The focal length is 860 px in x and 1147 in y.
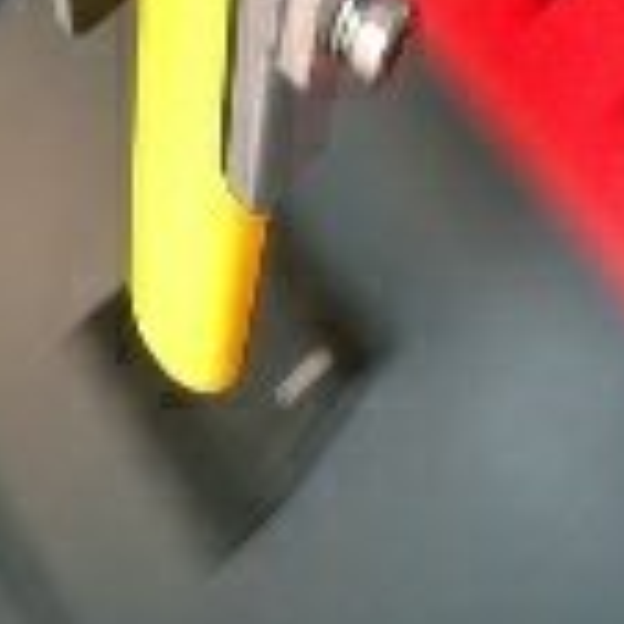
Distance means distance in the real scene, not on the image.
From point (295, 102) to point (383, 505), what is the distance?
0.32 meters

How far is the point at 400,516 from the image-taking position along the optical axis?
0.42 meters

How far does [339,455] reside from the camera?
432 mm

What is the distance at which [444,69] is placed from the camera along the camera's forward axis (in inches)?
16.22

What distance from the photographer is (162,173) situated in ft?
0.52

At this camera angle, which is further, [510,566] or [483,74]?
[510,566]

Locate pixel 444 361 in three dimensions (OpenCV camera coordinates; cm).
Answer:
(5.8, 1.6, 41.6)

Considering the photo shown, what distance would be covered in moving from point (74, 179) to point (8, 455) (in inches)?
5.23

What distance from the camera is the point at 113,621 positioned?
1.567 ft

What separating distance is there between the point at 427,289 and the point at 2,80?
270 mm

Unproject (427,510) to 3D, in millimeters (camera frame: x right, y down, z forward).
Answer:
(51, 68, 420)

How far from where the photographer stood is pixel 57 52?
0.48m

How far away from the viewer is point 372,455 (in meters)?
0.43

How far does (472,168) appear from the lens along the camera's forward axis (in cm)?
40.9

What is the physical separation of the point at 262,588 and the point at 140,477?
0.262 feet

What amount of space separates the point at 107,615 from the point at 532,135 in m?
0.30

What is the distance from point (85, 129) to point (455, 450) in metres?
0.24

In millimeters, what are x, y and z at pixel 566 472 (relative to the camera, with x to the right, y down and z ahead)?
(106, 50, 400)

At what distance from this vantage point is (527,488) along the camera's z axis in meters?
0.41
